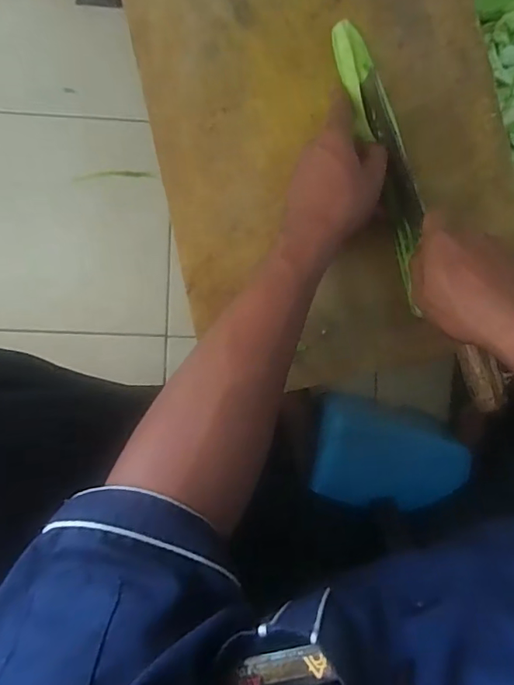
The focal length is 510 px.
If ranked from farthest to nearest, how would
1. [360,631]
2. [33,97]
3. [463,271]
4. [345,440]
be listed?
1. [33,97]
2. [345,440]
3. [463,271]
4. [360,631]

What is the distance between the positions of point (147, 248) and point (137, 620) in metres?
0.590

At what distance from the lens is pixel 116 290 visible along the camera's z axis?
0.772 m

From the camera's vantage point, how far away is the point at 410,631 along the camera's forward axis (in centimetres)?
27.1

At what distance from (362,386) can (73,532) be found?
0.525 meters

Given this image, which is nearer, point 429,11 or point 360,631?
point 360,631

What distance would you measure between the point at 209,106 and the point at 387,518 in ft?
1.353

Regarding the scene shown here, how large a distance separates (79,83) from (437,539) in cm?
74.9

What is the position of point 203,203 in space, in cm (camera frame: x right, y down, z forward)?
(-4.7, -13.0, 48.1)

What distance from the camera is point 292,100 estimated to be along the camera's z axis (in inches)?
18.40

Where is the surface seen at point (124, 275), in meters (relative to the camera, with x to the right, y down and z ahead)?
(-0.189, -0.099, 0.771)

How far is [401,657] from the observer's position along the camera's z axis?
0.251 m

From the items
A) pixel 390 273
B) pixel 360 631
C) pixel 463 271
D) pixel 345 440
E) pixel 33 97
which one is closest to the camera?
pixel 360 631

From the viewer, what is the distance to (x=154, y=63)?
48.6cm

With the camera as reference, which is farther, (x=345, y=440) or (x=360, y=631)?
(x=345, y=440)

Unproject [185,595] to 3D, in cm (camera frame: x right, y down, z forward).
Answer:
(-3.4, 12.7, 26.5)

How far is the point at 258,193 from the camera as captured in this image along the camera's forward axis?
0.472 m

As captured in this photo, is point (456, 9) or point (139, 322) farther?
point (139, 322)

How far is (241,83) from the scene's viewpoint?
18.70 inches

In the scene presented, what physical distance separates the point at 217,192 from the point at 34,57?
1.505 ft

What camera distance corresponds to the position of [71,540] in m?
0.273

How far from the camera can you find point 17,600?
0.837 feet

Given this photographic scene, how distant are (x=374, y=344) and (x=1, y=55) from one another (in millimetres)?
667
